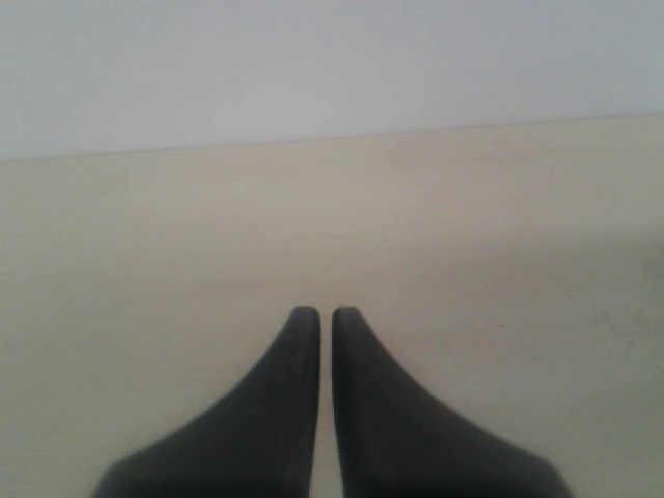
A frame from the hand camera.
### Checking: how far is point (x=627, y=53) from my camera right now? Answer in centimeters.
64.4

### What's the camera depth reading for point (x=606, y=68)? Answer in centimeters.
65.4

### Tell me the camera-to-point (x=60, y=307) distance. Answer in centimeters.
42.8

